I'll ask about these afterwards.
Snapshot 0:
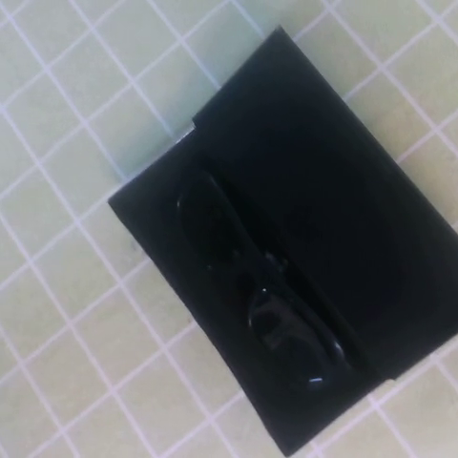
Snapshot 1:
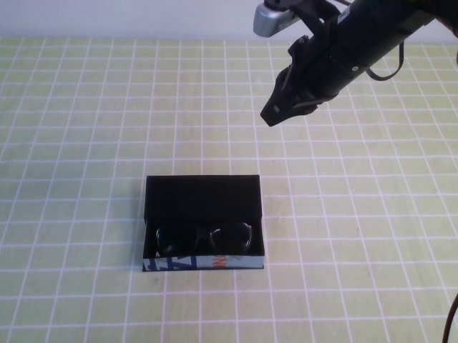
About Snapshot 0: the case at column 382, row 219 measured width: 16.7 centimeters.
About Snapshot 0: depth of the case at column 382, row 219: 28.0 centimeters.
